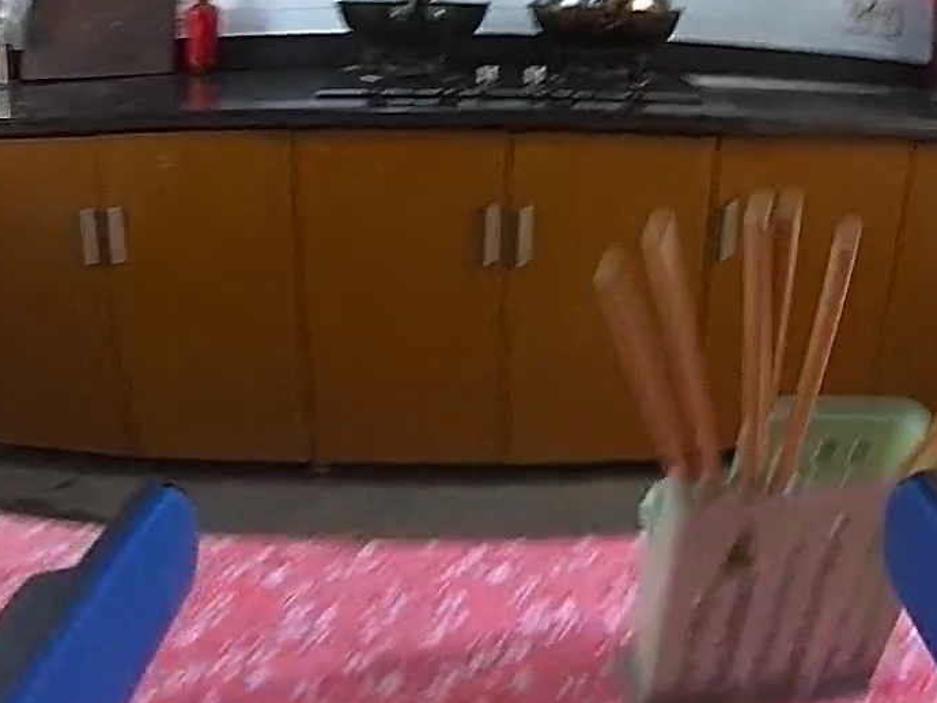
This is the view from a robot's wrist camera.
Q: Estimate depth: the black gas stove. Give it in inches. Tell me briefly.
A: 63.0 in.
